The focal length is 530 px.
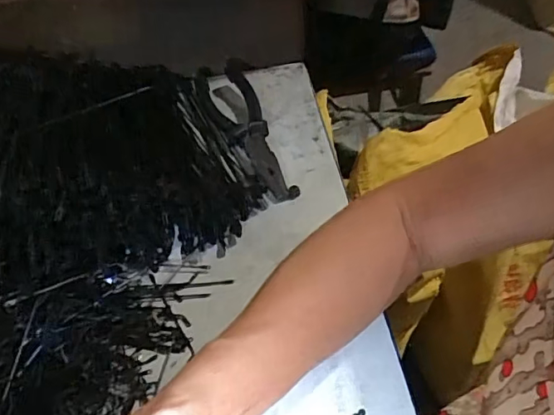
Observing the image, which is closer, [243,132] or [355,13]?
[243,132]

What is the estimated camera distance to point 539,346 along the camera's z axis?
0.832ft

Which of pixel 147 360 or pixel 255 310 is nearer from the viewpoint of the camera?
pixel 255 310

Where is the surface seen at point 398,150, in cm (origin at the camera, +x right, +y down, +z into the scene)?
(14.1, -6.6, 61.6)

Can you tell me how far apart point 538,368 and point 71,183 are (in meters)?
0.339

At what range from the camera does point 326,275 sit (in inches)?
12.46

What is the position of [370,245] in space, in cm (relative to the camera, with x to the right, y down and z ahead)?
(5.8, 2.3, 32.8)

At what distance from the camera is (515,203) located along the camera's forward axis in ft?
0.943

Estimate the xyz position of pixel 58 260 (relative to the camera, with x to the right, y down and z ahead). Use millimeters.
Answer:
(-160, 39, 400)

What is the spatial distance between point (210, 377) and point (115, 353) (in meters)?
0.133

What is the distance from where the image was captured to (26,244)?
39.4 centimetres

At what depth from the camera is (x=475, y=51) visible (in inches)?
74.91

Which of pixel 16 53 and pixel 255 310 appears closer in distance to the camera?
pixel 255 310

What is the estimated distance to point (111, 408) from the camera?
0.354 metres

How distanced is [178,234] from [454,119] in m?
0.447

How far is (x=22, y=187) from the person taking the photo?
403 millimetres

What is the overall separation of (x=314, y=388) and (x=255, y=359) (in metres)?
0.092

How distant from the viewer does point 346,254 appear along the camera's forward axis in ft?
1.065

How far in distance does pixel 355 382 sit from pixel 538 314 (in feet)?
0.443

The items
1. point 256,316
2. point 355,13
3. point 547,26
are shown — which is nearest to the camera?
point 256,316

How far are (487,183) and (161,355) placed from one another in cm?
24.4

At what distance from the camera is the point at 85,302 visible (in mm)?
385

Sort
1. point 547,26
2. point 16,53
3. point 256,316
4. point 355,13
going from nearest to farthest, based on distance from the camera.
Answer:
point 256,316
point 16,53
point 355,13
point 547,26
